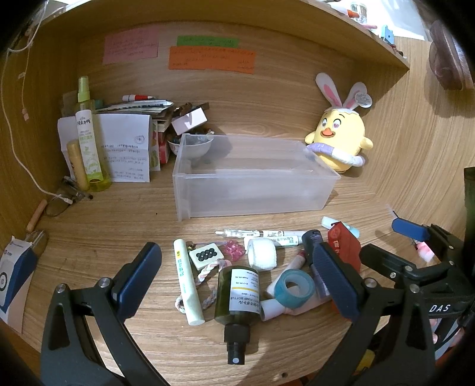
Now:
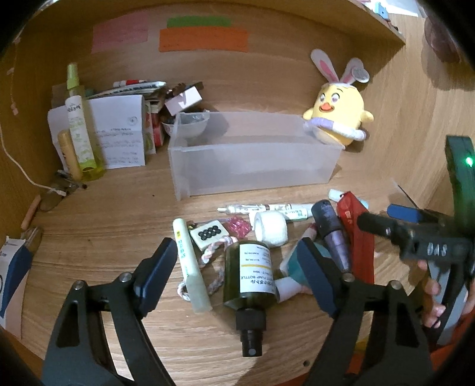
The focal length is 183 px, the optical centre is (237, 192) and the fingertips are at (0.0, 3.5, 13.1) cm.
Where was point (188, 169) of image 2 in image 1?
[189, 192]
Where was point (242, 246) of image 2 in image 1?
[234, 270]
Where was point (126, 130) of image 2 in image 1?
[133, 147]
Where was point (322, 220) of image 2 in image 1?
[310, 249]
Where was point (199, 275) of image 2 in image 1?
[195, 292]
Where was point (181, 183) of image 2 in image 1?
[183, 205]
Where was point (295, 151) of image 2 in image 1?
[292, 179]
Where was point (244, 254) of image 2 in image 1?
[235, 278]
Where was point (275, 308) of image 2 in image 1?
[260, 326]
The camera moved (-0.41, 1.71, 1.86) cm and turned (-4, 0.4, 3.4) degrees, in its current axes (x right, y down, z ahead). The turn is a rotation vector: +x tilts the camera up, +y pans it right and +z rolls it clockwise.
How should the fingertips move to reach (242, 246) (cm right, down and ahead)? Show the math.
Same point in image 1: (234, 270)
Lens distortion: small
Without the rotation = (234, 270) rotated by (4, -0.4, -3.4) degrees = (237, 255)
Disparity in y = 255 − 246 = 9 px, too small to triangulate
Depth ≈ 14.3 cm
Right of the camera = (x − centre x) × depth / focal length = (242 − 237) × 14.3 / 183 = 0.4 cm
Down from the camera = (y − centre y) × depth / focal length = (246 − 192) × 14.3 / 183 = 4.2 cm
From the fingertips = (right, down, depth) − fingertips = (0.4, 4.2, 14.3) − (0.0, 3.5, 13.1) = (0.4, 0.7, 1.2) cm
Between the fingers? maybe
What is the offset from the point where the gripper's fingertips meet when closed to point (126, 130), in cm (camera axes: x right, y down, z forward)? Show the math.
Same point in image 1: (133, 147)
Lens distortion: too large to triangulate
Depth ≈ 25.9 cm
Right of the camera ≈ -18.9 cm
Down from the camera ≈ -10.6 cm
From the fingertips = (right, down, depth) − fingertips = (-18.9, -10.6, 25.9) − (0.0, 3.5, 13.1) = (-18.9, -14.1, 12.8) cm
Between the fingers? no
